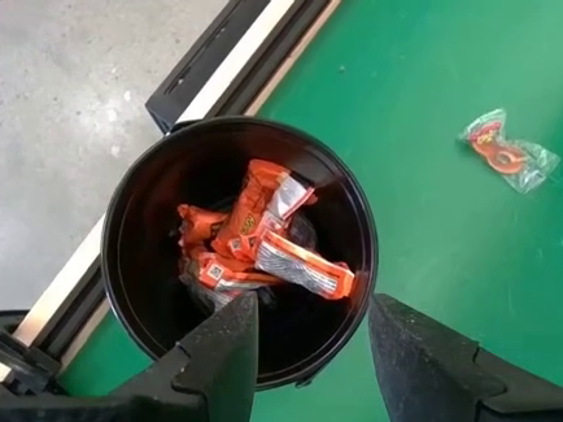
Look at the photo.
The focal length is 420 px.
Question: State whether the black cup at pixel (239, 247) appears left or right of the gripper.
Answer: left

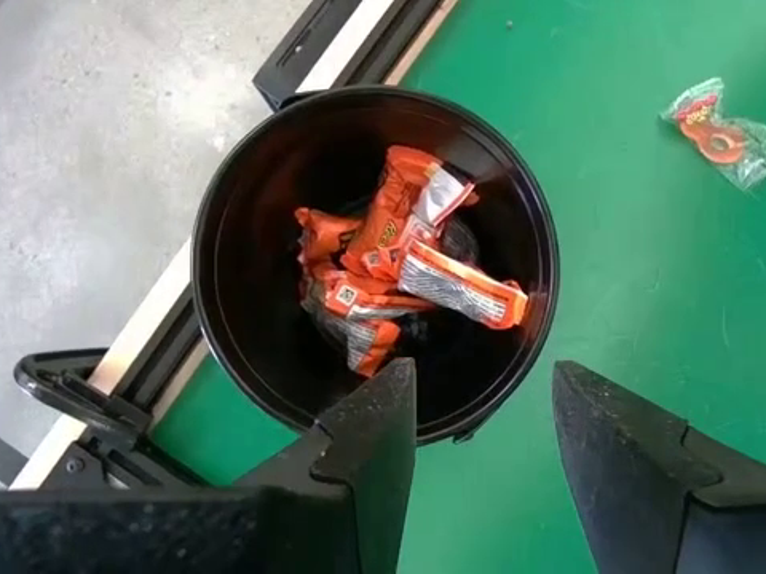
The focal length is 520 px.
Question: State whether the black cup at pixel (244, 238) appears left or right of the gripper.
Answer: left

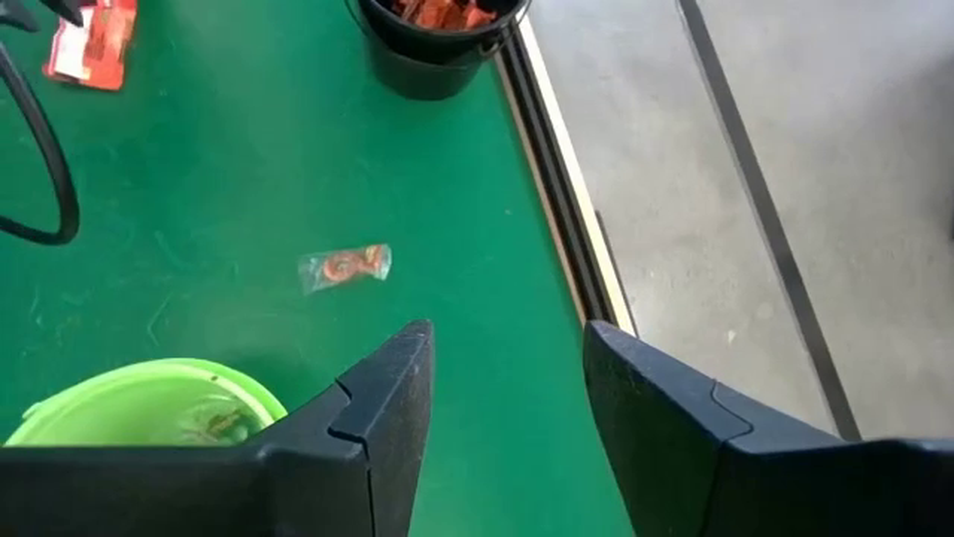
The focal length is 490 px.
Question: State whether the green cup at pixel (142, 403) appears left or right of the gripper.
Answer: left

